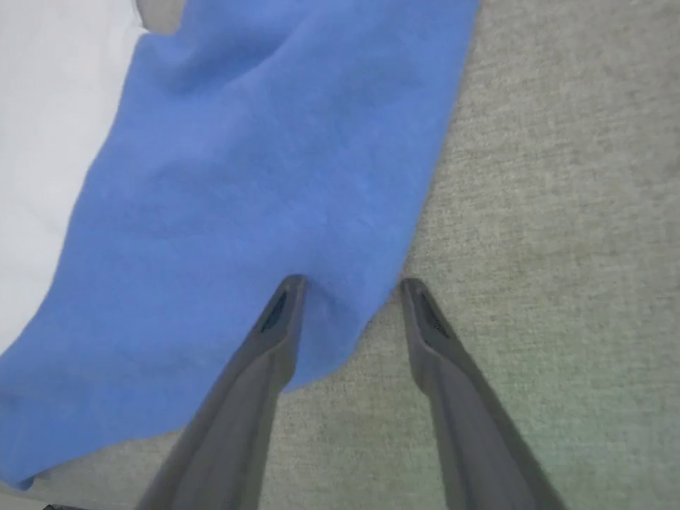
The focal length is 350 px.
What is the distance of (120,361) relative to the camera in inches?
5.64

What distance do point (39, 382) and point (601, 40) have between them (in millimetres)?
257

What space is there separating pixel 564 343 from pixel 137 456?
18.2 centimetres

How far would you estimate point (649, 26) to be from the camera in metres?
0.089

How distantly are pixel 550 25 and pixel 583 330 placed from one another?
0.285 ft

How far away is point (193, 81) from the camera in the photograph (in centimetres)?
12.6

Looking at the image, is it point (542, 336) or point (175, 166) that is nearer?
point (542, 336)

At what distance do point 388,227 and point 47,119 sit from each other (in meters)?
0.157

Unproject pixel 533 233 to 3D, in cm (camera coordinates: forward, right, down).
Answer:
(10.1, 5.6, -0.6)

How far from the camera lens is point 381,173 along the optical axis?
0.357 ft

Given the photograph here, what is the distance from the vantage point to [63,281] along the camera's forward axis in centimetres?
15.3

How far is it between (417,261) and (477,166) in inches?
1.33

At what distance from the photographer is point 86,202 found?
0.143 m

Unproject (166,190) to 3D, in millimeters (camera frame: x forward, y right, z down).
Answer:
(129, -64, -24)

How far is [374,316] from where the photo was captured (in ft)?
0.386

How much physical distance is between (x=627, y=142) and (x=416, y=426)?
10.5cm

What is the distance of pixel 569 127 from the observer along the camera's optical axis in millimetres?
96

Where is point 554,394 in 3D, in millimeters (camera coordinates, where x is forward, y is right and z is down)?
(102, 63, 41)

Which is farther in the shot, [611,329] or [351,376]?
[351,376]

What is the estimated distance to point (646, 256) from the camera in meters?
0.092
